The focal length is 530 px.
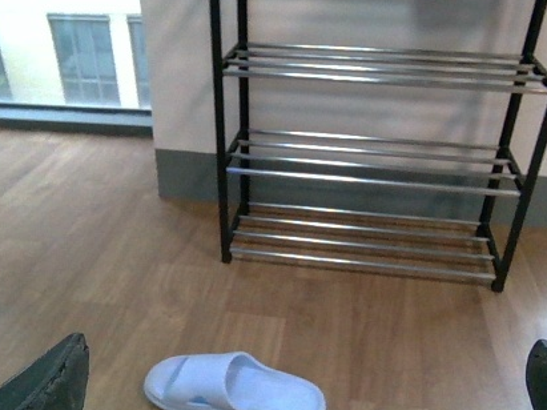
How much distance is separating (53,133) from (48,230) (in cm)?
55.4

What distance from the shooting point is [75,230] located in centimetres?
108.6

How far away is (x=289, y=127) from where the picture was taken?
107.4 centimetres

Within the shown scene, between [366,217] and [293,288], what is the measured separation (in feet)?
0.968

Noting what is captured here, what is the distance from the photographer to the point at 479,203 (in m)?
1.095

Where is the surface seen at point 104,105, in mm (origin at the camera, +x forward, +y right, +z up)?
(1657, -526, 307)

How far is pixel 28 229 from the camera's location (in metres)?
1.093

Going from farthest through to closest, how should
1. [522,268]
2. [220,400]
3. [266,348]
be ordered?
[522,268] → [266,348] → [220,400]

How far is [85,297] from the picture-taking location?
89.4cm

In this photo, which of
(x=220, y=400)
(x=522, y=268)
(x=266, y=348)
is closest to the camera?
(x=220, y=400)

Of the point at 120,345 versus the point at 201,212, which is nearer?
the point at 120,345

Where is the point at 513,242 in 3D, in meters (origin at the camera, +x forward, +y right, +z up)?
(0.891, 0.402, -0.064)

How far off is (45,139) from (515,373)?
4.362ft

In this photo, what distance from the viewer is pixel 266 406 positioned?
66.9 cm

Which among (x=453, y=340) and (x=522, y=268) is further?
(x=522, y=268)

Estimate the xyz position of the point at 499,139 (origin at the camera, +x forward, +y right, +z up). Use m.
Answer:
(1.023, 0.432, 0.125)

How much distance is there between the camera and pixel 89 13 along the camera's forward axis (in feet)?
5.039

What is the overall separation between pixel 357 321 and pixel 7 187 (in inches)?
35.49

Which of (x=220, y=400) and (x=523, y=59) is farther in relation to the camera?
(x=523, y=59)

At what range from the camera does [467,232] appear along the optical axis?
3.585ft

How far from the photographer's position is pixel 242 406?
0.664 metres

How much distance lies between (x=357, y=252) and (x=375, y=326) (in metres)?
0.208

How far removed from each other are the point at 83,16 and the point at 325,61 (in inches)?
34.52
